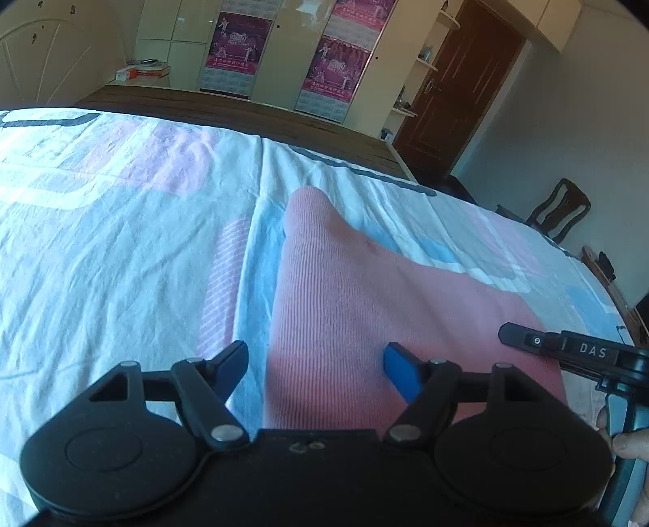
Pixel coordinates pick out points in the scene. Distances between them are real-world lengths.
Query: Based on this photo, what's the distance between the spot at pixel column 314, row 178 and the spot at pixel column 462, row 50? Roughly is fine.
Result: 121 inches
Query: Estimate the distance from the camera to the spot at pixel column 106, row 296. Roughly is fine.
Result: 7 inches
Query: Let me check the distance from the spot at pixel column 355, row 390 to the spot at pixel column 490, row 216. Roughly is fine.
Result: 20 inches
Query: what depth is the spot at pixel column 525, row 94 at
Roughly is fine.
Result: 84 inches
